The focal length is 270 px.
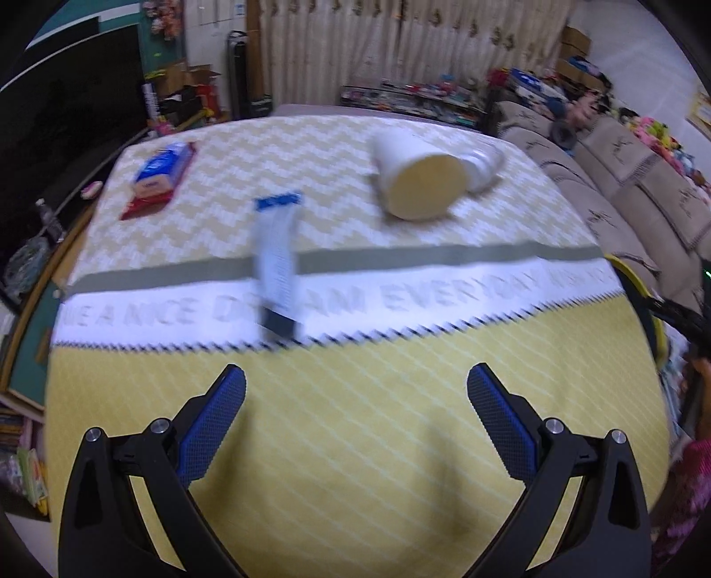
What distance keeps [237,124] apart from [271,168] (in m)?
0.114

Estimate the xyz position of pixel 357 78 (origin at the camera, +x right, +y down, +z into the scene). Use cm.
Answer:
(3.4, -202.3, 199.7)

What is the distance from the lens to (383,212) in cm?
22.0

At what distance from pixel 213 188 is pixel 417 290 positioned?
0.210m

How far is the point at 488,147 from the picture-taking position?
0.798 ft

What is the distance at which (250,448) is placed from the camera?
113 millimetres

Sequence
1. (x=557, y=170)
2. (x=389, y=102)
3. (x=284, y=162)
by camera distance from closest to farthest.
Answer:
(x=284, y=162) → (x=557, y=170) → (x=389, y=102)

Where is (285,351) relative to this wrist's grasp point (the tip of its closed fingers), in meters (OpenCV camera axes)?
(-0.037, -0.003, 0.015)

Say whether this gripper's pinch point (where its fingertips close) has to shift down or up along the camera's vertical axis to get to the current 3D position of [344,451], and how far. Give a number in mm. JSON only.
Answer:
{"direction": "down", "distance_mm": 42}

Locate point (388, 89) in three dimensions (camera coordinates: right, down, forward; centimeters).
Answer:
(30.5, -179.2, 190.4)

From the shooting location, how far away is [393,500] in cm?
10.4

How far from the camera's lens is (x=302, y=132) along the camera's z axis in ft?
0.916

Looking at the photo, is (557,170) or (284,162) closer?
(284,162)

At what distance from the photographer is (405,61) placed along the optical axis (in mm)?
1846

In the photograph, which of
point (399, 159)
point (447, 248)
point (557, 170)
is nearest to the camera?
point (399, 159)

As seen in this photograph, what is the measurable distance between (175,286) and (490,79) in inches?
111.95

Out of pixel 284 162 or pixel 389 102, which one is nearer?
pixel 284 162

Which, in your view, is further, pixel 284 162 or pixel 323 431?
pixel 284 162

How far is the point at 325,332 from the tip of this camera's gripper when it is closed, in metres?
0.031

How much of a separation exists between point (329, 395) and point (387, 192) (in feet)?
0.462

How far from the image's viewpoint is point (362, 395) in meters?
0.135

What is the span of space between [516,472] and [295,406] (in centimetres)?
10.5

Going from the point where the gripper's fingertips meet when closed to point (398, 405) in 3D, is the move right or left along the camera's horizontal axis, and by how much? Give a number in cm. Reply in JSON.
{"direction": "right", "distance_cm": 2.4}

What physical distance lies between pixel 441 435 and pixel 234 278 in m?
0.158

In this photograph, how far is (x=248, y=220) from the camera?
0.667 feet

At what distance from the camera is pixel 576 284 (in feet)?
0.652

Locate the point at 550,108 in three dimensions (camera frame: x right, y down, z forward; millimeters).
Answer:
(1512, -1422, 1311)
